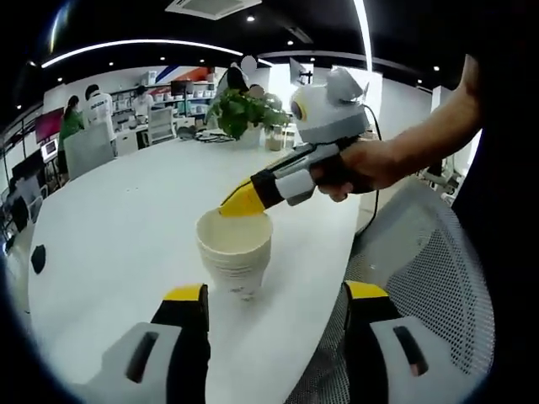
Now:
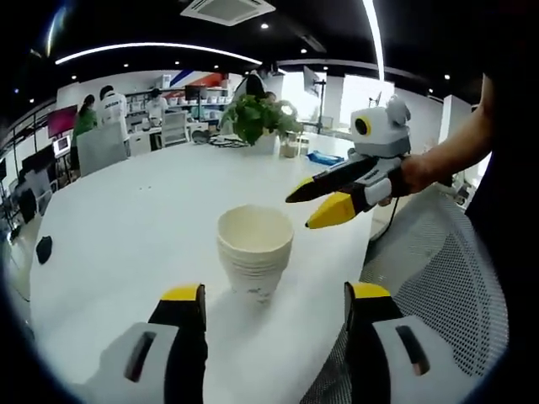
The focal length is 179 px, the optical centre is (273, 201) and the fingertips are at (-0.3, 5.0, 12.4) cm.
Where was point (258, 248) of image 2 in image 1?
[238, 249]
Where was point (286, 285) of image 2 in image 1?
[271, 282]
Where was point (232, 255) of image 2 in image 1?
[213, 257]
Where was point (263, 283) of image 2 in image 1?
[245, 282]
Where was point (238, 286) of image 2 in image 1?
[223, 287]
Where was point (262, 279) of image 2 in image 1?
[244, 279]
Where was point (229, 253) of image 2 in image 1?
[211, 258]
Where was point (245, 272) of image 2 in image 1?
[227, 273]
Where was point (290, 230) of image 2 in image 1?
[269, 229]
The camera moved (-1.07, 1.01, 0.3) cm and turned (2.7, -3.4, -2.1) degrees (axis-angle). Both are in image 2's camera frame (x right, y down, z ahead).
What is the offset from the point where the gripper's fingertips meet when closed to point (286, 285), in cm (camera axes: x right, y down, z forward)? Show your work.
In image 1: (271, 282)
Lens distortion: small
Without the rotation = (271, 282) rotated by (-2.7, 3.4, 2.1) degrees = (279, 293)
Parallax in y = 293 - 285 = 8 px, too small to triangulate
Estimated depth ≈ 23.6 cm
Right of the camera ≈ 1.9 cm
Down from the camera ≈ 12.1 cm
From the fingertips = (right, down, depth) - fingertips = (1.9, 12.1, 23.6) - (-0.3, 5.0, 12.4) = (2.2, 7.1, 11.2) cm
Between the fingers? no
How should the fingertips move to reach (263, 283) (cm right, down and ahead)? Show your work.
In image 1: (245, 282)
Lens distortion: too large to triangulate
Estimated depth ≈ 16.7 cm
Right of the camera ≈ -1.1 cm
Down from the camera ≈ 8.3 cm
From the fingertips = (right, down, depth) - fingertips = (-1.1, 8.3, 16.7) - (-0.3, 5.0, 12.4) = (-0.8, 3.3, 4.3) cm
Between the fingers? no
